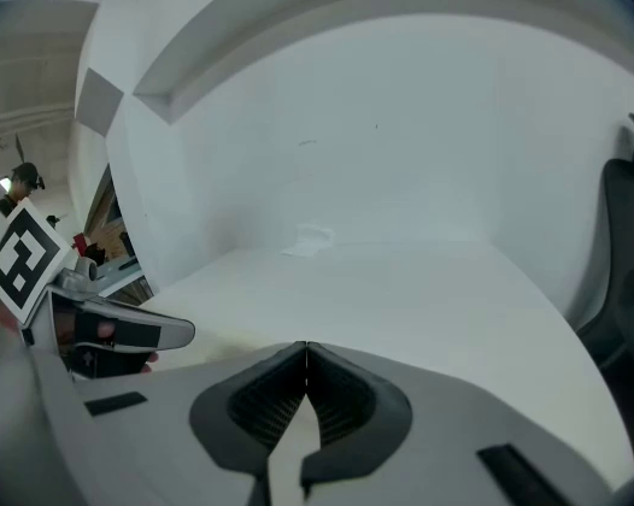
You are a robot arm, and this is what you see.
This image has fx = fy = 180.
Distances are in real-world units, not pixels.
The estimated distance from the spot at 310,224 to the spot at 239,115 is 15.8 in.
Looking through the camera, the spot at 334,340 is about 8.4 in away.
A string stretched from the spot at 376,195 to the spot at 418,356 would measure 14.0 in.
